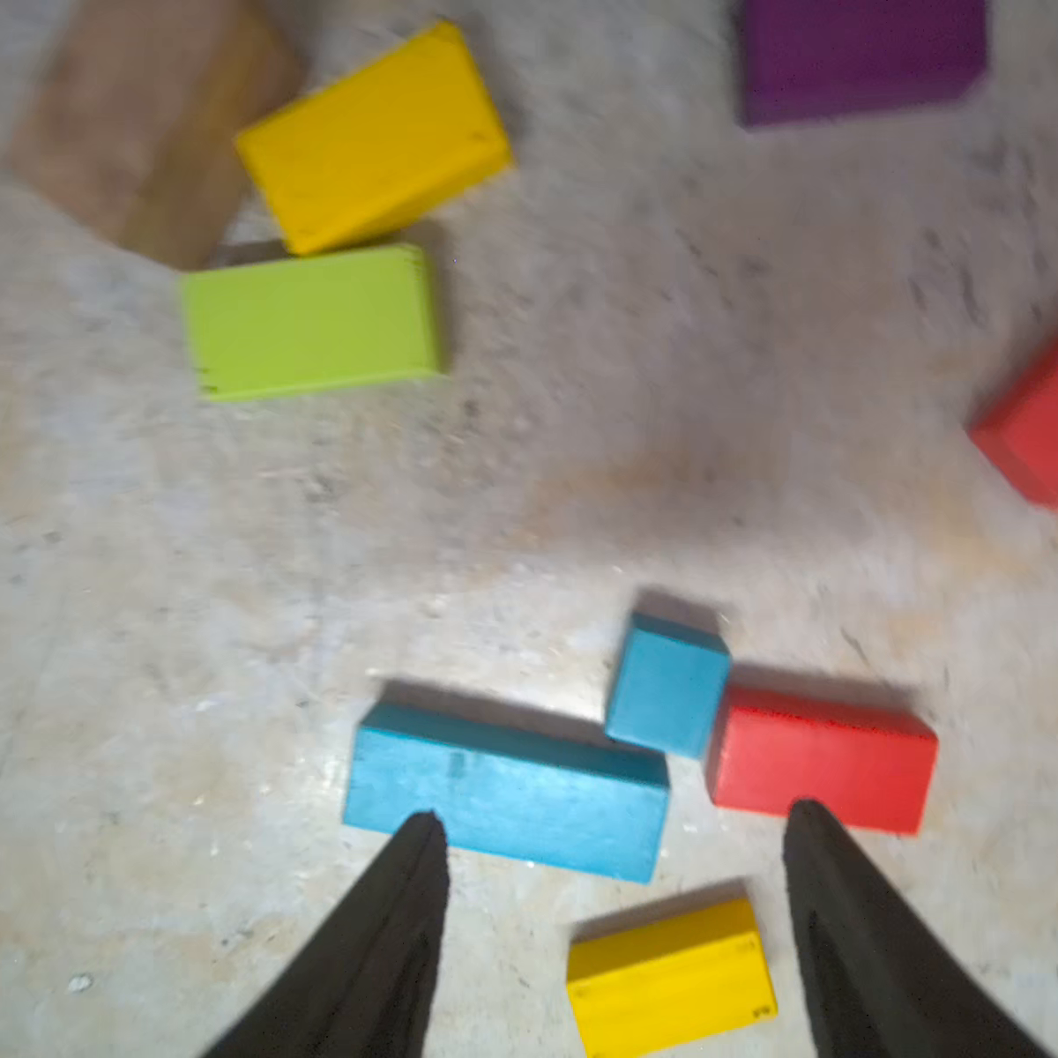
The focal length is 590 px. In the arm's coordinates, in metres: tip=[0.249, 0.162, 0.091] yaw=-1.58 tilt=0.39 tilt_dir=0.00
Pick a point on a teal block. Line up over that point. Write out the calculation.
Teal block: at (672, 674)
Spot straight below the gripper: (616, 700)
Offset right in the image ≈ 0.016 m
Offset up in the image ≈ 0.007 m
Image right, in the arm's axes = (cos(yaw), sin(yaw)) = (cos(-1.58), sin(-1.58)) = (-0.009, -1.000)
Image up, in the arm's axes = (-sin(yaw), cos(yaw)) = (1.000, -0.009)
Move = offset right × image right + offset up × image up = 0.016 × (-0.009, -1.000) + 0.007 × (1.000, -0.009) = (0.007, -0.016) m
Target = tip + move = (0.249, 0.162) + (0.007, -0.016) = (0.256, 0.146) m
Length of the move = √(0.007² + (-0.016)²) = 0.017 m
Lined up before moving (within 0.02 m)? 0.017 < 0.02, so yes
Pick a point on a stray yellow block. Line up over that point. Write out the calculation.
Stray yellow block: at (666, 982)
Spot straight below the gripper: (616, 700)
Offset right in the image ≈ 0.016 m
Offset up in the image ≈ -0.082 m
Image right, in the arm's axes = (cos(yaw), sin(yaw)) = (cos(-1.58), sin(-1.58)) = (-0.009, -1.000)
Image up, in the arm's axes = (-sin(yaw), cos(yaw)) = (1.000, -0.009)
Move = offset right × image right + offset up × image up = 0.016 × (-0.009, -1.000) + (-0.082) × (1.000, -0.009) = (-0.082, -0.015) m
Target = tip + move = (0.249, 0.162) + (-0.082, -0.015) = (0.167, 0.147) m
Length of the move = √((-0.082)² + (-0.015)²) = 0.083 m
Lined up before moving (within 0.02 m)? 0.083 ≥ 0.02, so no
